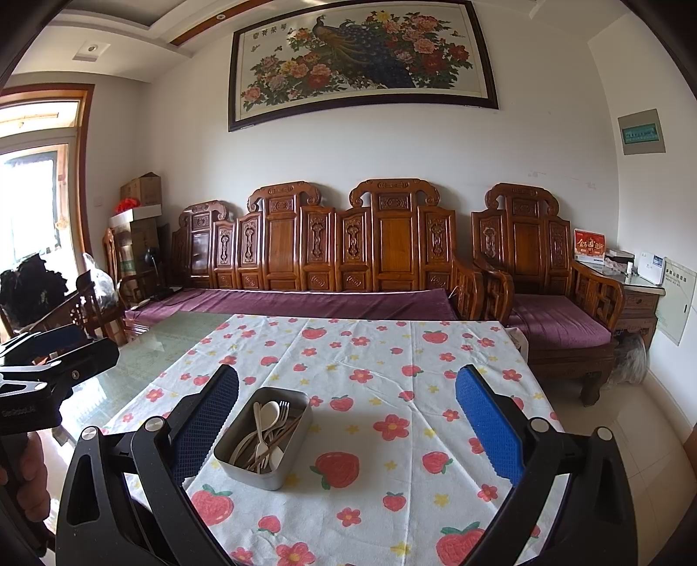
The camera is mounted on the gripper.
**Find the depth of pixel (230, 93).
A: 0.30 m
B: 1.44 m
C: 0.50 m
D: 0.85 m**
B

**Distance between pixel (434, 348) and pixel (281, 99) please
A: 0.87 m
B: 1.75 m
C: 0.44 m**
B

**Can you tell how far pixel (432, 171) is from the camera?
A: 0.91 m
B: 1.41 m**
B

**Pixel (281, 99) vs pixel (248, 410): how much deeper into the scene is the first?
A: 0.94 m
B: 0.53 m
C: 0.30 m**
A

